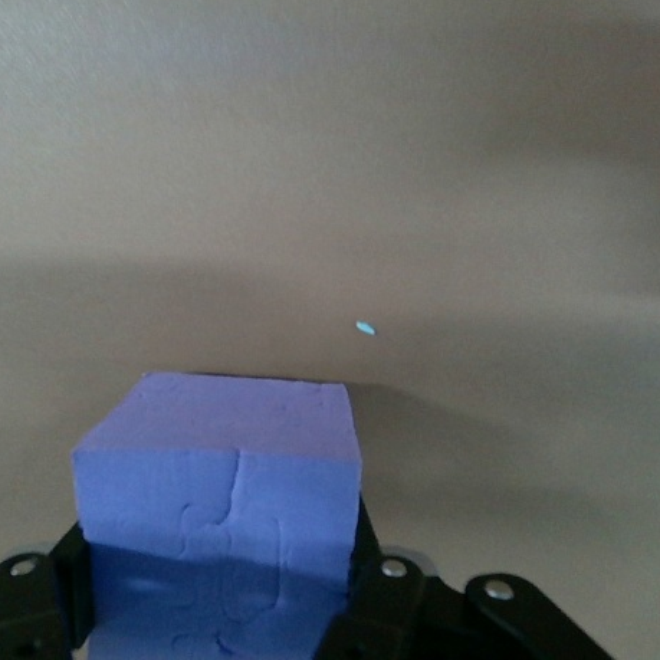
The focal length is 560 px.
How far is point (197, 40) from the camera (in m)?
0.161
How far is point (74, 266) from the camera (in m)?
0.181
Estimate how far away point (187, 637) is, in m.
0.126
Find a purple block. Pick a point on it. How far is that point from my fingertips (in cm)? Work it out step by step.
Where the fingertips would meet: at (231, 531), depth ≈ 16.4 cm
Purple block: at (219, 483), depth ≈ 11.9 cm
Ahead = object depth − fingertip depth = 11.9 − 16.4 = -4.5 cm
Right of the fingertips ≈ 0.0 cm
Down from the fingertips ≈ -2.8 cm
Straight-line distance = √(ahead² + right² + down²) = √((-4.5)² + 0.0² + (-2.8)²) = 5.3 cm
